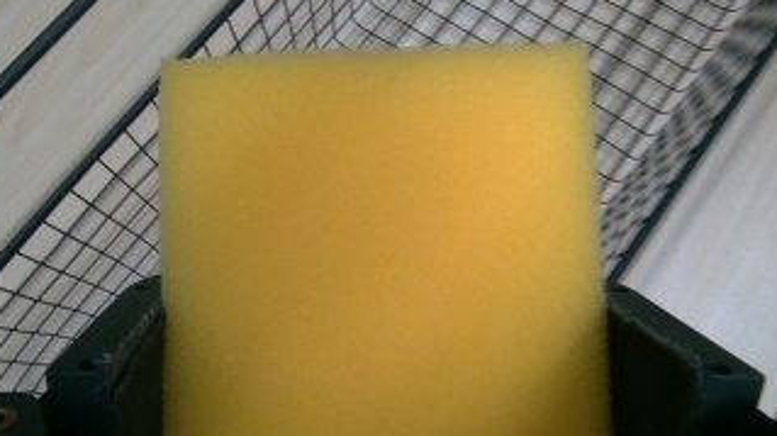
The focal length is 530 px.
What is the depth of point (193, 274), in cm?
8.1
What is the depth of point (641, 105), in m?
0.234
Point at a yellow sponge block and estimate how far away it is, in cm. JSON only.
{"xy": [383, 305], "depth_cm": 7.9}
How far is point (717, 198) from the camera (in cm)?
22.3
